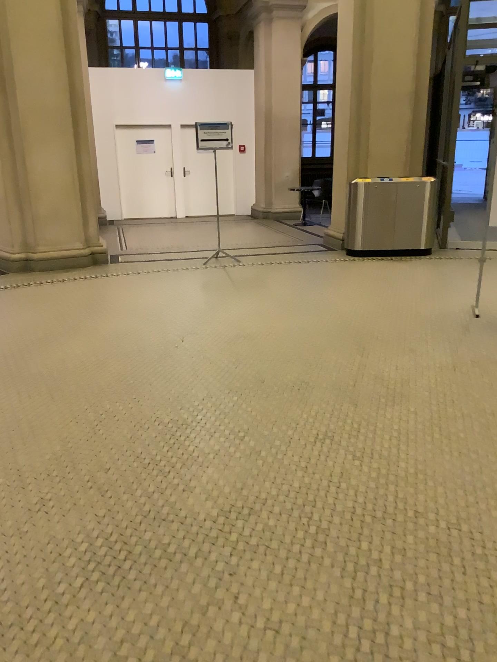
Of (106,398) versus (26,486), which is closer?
(26,486)

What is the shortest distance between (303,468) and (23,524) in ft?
3.88

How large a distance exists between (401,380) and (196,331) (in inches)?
65.9

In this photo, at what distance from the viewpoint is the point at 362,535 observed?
80.3 inches

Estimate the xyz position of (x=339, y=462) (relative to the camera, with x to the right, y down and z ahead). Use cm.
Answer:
(42, 64, 252)

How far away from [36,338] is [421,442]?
9.67 feet

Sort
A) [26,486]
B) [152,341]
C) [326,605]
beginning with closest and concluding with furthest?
[326,605]
[26,486]
[152,341]

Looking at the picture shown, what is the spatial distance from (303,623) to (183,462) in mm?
1035

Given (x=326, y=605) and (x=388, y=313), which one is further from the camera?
(x=388, y=313)

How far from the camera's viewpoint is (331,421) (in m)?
2.91

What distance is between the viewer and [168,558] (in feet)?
6.37

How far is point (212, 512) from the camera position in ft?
7.21

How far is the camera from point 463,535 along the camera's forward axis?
2037 millimetres

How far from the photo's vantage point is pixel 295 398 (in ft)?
10.4

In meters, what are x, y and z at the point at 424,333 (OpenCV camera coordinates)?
(1.36, 0.08, 4.23)

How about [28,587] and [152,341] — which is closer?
[28,587]

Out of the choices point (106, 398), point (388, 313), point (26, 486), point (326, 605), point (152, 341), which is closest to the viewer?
point (326, 605)

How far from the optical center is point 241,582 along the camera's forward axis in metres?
1.83

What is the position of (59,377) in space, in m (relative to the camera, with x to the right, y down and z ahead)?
(-1.19, 0.34, 3.49)

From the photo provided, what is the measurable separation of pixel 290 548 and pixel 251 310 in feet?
9.90

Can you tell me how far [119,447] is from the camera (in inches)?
106

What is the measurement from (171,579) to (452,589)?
3.04ft

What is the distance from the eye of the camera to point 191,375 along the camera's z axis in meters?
3.52
